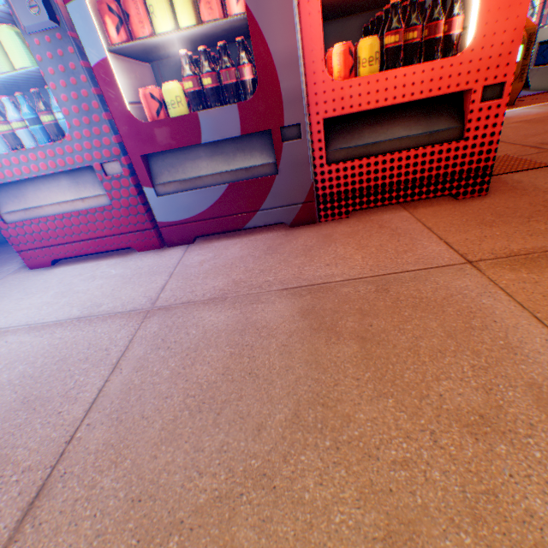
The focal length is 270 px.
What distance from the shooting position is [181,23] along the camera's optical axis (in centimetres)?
147

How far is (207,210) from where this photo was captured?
1.87 m

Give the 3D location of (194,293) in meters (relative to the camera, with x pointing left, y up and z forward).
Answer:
(0.41, -0.10, 1.43)

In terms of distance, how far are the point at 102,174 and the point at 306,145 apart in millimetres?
1307

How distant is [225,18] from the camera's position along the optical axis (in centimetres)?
160

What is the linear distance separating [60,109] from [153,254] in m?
0.97

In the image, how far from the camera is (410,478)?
612 mm

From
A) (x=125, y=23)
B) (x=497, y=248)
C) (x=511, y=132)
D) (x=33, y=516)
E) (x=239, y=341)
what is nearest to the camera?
(x=33, y=516)

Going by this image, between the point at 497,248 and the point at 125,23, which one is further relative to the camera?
the point at 125,23

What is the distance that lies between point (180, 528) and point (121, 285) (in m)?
1.36

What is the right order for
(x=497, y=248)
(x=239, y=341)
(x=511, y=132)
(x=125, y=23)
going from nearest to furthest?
1. (x=239, y=341)
2. (x=497, y=248)
3. (x=125, y=23)
4. (x=511, y=132)

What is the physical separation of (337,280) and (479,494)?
0.85m

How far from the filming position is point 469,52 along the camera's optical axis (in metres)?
1.42

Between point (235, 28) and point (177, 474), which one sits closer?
point (177, 474)

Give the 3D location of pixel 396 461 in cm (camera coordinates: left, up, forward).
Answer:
(-29, -44, 64)

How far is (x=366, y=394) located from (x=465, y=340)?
1.28ft

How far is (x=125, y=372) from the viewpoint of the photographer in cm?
104

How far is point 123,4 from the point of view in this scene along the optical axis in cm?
143

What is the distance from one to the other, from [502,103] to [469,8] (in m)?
0.51

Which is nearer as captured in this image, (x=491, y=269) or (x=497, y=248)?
(x=491, y=269)

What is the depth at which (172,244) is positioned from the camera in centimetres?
201

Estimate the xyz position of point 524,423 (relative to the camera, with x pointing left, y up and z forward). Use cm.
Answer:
(-61, -36, 66)

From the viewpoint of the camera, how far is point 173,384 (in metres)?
0.95
